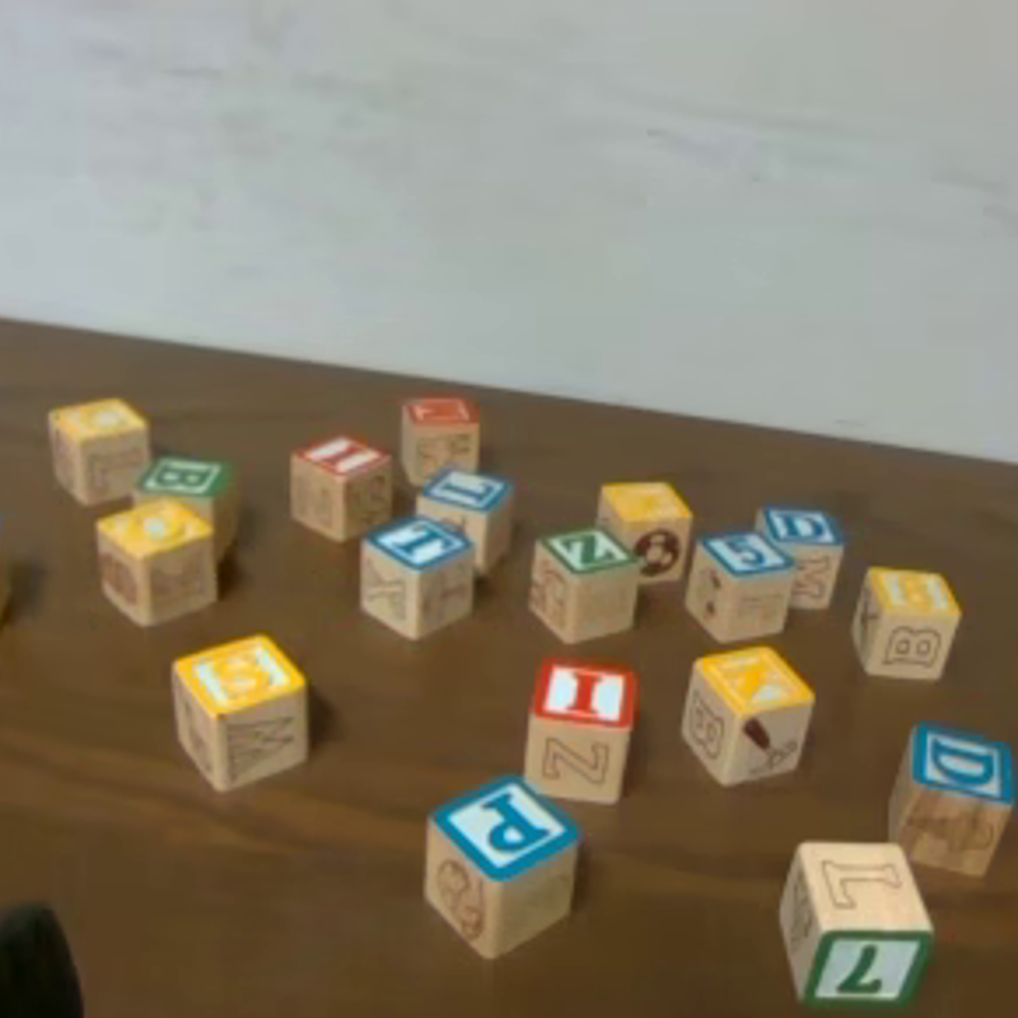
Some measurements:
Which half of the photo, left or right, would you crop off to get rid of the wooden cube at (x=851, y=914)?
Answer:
right
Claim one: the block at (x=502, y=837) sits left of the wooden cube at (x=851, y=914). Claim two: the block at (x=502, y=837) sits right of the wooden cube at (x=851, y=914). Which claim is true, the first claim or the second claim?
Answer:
the first claim
